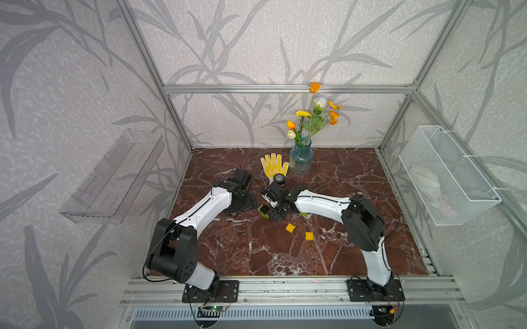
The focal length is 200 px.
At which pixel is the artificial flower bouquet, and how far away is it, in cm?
(310, 125), 96.8 cm
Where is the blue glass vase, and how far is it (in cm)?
(300, 156), 104.0 cm
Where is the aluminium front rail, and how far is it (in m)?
(254, 292), 0.765 m
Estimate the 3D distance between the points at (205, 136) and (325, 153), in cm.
72.6
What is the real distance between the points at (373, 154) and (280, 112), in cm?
61.6
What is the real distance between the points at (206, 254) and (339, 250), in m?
0.56
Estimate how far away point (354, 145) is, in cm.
128.2
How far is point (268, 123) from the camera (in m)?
1.15
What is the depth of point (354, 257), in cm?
83.5
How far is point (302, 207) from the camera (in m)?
0.65
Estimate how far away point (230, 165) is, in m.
1.15
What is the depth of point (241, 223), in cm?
93.0
